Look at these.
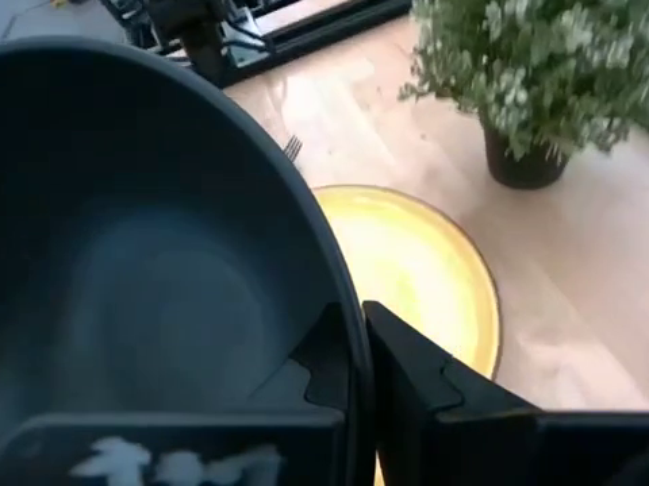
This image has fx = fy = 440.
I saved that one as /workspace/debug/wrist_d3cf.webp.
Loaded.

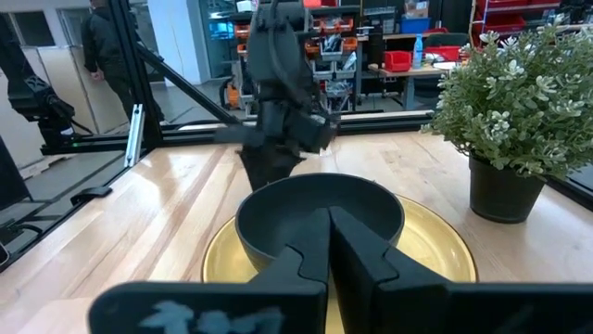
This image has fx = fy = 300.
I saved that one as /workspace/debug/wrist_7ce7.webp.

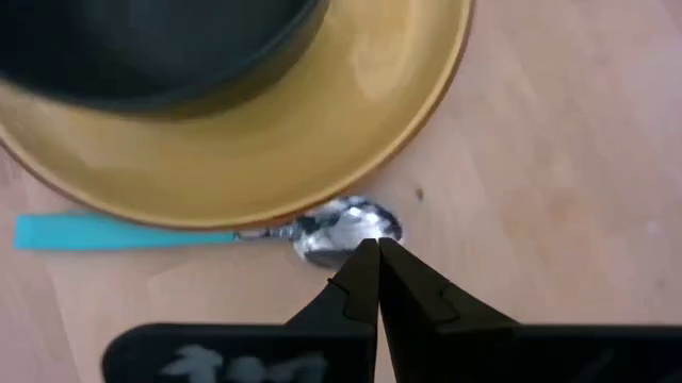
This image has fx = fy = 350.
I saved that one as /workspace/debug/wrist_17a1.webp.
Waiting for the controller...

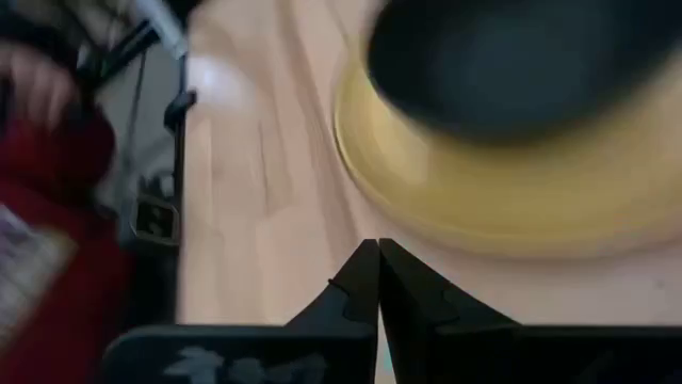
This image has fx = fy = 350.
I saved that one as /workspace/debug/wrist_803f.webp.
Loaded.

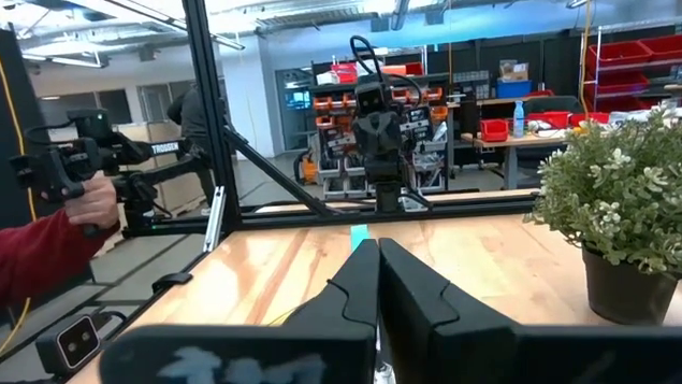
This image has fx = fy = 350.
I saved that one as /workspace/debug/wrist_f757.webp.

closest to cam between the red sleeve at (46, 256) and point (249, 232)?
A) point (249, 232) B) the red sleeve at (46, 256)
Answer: B
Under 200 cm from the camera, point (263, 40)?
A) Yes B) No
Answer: B
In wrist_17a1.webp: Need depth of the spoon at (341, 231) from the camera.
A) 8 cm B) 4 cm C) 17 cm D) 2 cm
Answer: C
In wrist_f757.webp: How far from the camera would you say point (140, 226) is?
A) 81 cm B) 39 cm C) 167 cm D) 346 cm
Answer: A
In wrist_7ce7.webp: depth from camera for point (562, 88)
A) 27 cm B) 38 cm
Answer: A
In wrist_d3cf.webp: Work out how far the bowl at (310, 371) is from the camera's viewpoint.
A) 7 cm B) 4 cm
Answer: A
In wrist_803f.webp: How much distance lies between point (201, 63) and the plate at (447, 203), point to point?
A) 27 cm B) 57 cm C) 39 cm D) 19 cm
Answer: C
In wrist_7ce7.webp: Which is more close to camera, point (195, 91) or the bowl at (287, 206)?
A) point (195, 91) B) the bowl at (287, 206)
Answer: B
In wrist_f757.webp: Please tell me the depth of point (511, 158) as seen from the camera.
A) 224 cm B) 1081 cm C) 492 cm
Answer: A
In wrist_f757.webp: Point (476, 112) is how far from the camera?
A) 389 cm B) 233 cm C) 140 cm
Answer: B
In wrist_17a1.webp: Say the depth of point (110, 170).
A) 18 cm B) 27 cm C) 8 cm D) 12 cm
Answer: A
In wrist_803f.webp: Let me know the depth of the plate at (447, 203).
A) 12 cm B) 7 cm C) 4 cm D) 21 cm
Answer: D
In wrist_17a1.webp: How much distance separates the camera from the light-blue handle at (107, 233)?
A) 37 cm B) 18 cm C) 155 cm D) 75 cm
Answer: B
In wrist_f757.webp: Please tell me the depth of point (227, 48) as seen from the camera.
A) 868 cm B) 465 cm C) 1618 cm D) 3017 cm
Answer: B
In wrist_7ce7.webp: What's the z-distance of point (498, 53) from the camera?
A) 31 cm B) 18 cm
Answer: A
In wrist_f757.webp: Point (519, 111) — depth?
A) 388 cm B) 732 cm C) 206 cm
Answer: C
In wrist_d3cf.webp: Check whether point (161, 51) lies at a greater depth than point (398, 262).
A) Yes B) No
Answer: A
